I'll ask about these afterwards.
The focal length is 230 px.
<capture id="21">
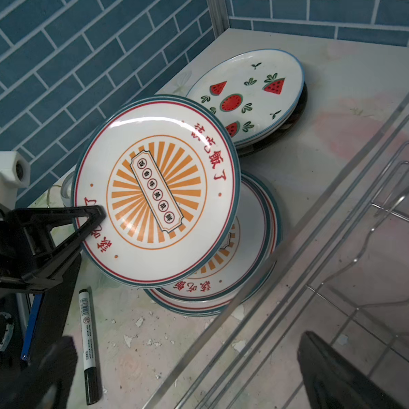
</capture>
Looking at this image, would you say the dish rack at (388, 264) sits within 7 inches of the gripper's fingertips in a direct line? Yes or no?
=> no
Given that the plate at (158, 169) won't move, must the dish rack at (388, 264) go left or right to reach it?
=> left
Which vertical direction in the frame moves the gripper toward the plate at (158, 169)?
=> up
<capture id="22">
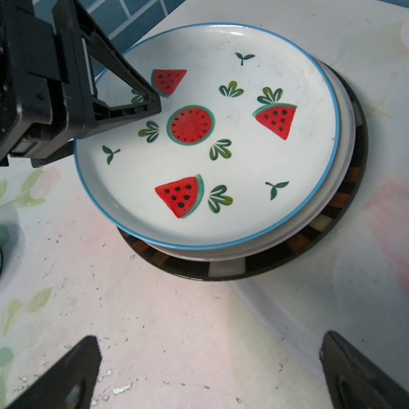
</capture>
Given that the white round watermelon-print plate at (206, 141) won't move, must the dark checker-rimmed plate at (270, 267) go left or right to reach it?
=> left
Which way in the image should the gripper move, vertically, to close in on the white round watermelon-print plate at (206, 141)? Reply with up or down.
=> up
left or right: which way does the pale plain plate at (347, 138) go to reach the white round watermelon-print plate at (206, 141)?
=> left
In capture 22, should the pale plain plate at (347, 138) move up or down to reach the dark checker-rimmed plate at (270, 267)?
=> down
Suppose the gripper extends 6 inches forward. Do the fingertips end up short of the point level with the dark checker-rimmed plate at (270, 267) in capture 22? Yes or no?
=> no
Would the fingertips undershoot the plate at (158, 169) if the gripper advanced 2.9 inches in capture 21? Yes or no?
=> yes
